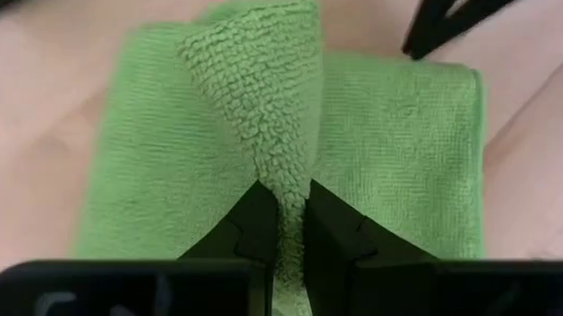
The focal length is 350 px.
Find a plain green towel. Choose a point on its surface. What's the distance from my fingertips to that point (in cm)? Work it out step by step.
Where the fingertips would meet: at (290, 186), depth ≈ 10.9 cm
Plain green towel: at (241, 107), depth ≈ 9.9 cm
Forward = object depth - fingertip depth = 9.9 - 10.9 = -1.0 cm
Right of the fingertips ≈ -1.5 cm
Down from the fingertips ≈ -2.4 cm
Total distance = √(forward² + right² + down²) = √((-1.0)² + (-1.5)² + (-2.4)²) = 3.0 cm
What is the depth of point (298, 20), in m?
0.111
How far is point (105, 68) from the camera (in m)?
0.152
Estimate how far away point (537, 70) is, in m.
0.176
